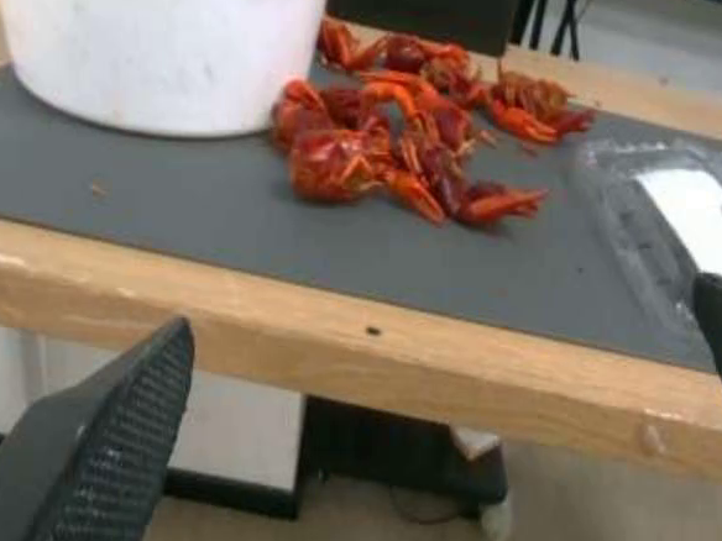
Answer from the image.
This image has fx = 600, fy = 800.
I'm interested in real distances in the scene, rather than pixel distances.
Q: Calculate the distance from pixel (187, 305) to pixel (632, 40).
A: approx. 292.3 cm
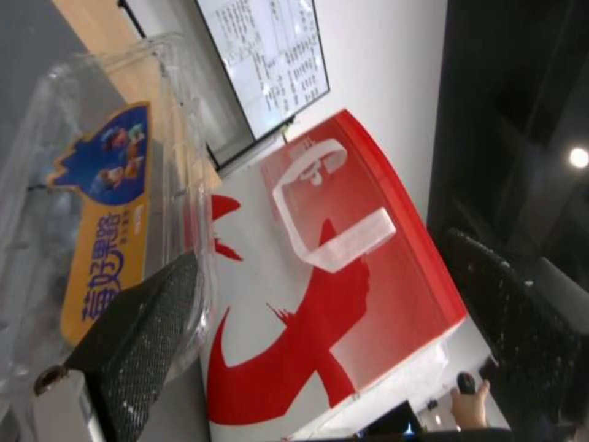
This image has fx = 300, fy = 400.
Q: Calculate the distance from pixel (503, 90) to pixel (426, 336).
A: approx. 385.8 cm
